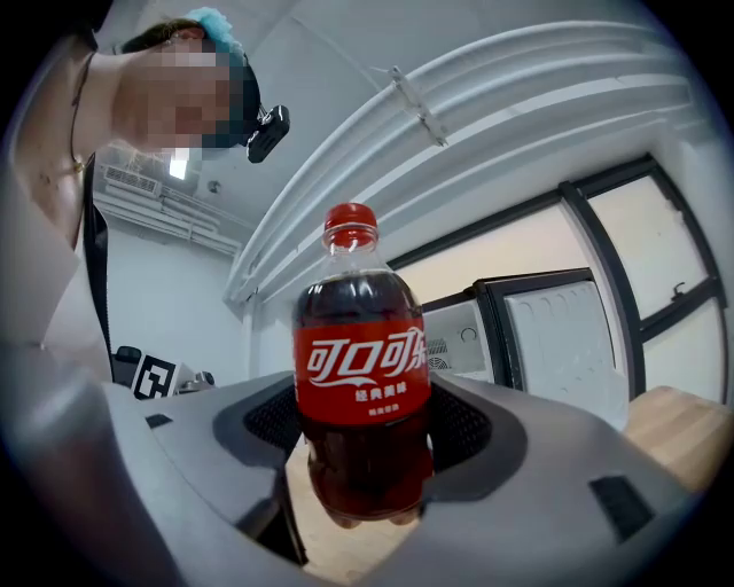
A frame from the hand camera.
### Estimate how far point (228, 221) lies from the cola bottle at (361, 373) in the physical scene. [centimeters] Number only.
326.7

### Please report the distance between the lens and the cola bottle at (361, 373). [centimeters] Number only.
6.9

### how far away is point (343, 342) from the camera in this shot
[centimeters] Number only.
7.2

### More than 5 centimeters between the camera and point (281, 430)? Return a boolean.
true

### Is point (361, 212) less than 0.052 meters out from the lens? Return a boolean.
false

